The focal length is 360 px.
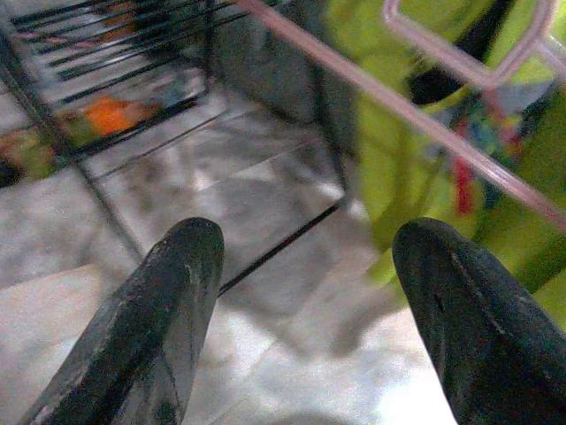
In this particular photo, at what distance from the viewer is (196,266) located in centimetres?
7.7

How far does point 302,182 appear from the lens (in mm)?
1092

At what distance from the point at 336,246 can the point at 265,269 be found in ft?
0.636

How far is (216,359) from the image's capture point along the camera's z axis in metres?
0.755

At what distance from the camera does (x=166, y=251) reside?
0.077 metres

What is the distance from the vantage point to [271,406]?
69.4cm

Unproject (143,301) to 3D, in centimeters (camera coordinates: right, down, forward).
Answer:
(-2.5, 1.5, 6.2)

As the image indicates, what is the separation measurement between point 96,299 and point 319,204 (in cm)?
61.9

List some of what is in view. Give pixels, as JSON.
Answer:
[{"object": "hanger", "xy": [398, 97]}]

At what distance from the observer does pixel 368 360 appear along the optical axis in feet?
2.458

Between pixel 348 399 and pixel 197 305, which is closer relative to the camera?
pixel 197 305

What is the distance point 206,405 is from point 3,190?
0.913 metres

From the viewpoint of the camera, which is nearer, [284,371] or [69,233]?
[284,371]

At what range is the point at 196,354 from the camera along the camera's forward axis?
0.264 feet

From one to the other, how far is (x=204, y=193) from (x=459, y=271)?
1034 mm

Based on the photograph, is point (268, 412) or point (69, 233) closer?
point (268, 412)

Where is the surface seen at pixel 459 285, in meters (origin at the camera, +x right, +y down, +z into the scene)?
(0.033, 0.014, 0.069)

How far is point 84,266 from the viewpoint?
2.967 feet
